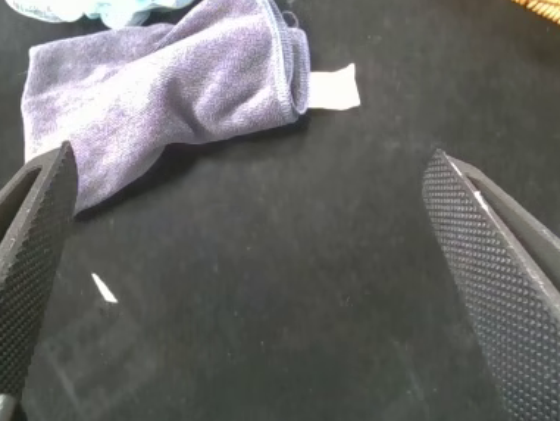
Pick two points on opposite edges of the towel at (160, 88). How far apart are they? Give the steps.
Physical size ~ 17.4 cm
Edges: (25, 141), (305, 33)
Size in the image = sqrt((305 - 25)**2 + (141 - 33)**2) = 300 px
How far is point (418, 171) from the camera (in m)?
0.240
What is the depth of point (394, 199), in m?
0.238
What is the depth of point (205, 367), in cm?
23.0
